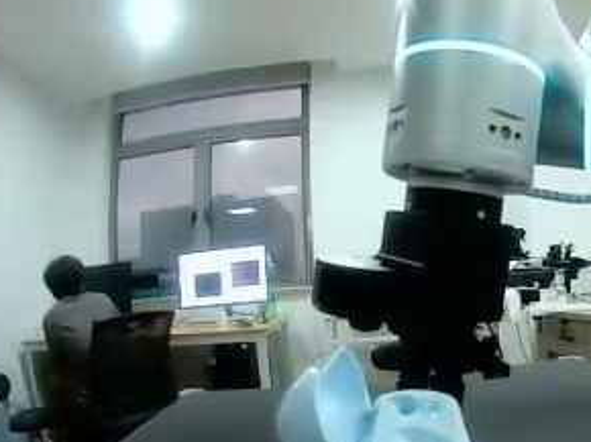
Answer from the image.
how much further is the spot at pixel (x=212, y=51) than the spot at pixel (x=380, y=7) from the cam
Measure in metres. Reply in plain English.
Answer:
The spot at pixel (x=212, y=51) is 0.5 m farther back.
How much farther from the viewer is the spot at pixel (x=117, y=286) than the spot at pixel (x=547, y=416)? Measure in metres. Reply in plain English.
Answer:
Depth difference is 2.2 m.
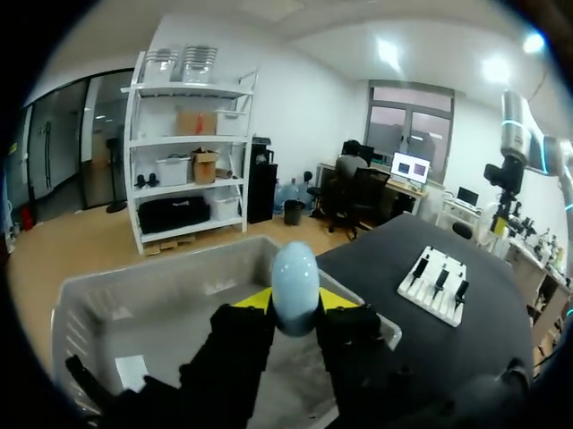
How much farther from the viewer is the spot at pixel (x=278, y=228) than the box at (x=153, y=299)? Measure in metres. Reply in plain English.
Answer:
Depth difference is 2.0 m.
